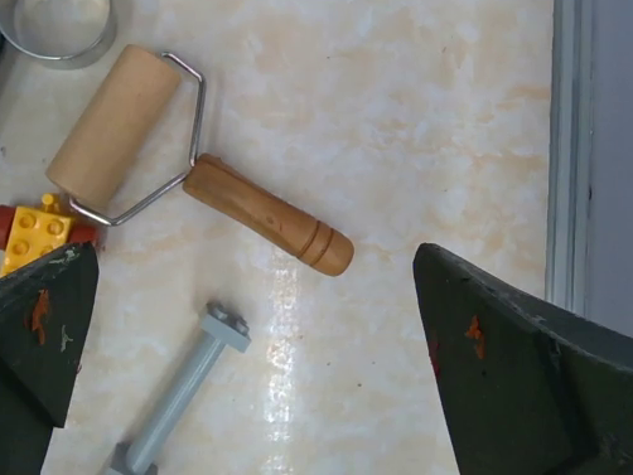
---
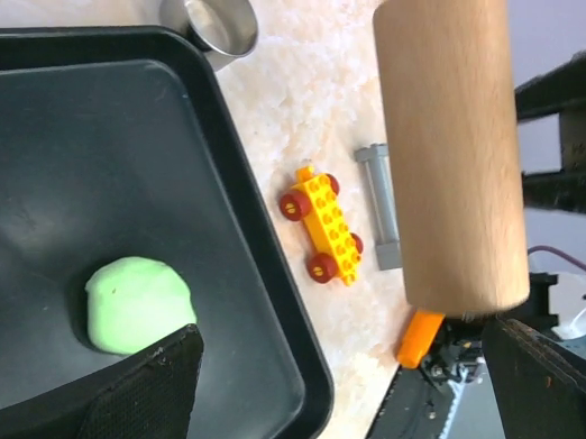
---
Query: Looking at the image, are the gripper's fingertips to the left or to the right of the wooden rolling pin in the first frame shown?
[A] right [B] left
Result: A
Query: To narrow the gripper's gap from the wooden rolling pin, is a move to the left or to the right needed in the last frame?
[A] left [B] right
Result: B
